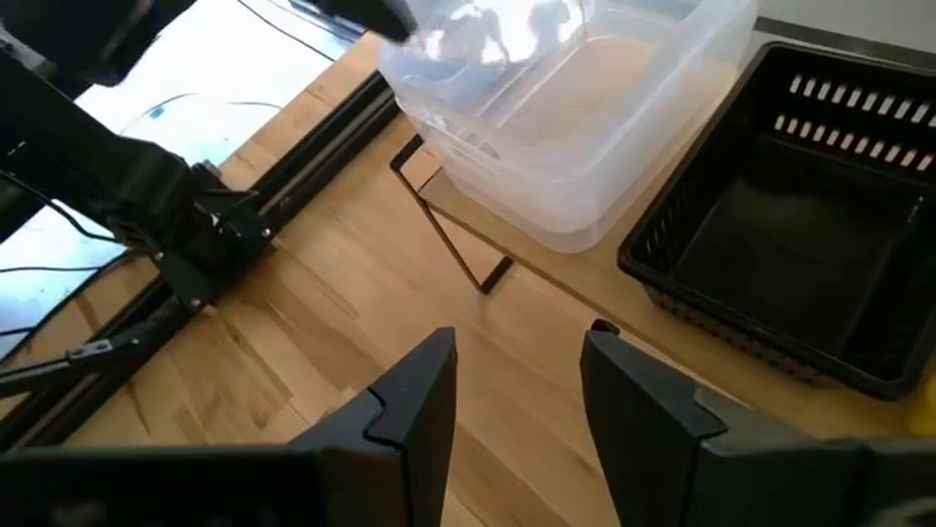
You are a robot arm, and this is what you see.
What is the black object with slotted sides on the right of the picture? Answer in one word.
Basket

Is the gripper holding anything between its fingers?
No, its fingers are open and empty.

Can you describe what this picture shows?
A dark two-fingered gripper is held open over a wooden surface, with a clear plastic bin and a black slotted basket on a raised wooden shelf and black robotic equipment on the left.

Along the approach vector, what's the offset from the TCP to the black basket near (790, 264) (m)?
about 0.137 meters

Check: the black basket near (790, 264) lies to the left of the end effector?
no

